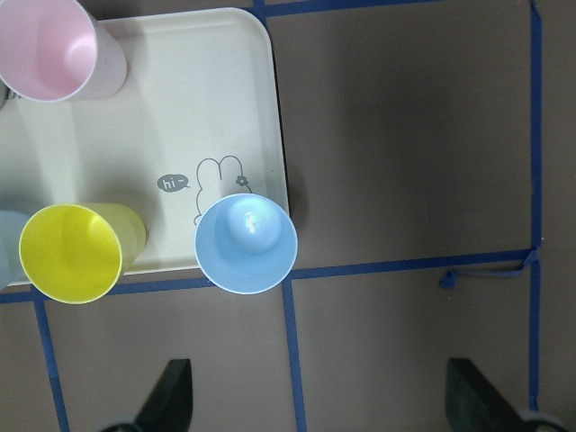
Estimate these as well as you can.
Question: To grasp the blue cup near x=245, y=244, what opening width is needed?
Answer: It's about 3.0 inches across.

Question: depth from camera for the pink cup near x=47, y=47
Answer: 12.5 inches, roughly.

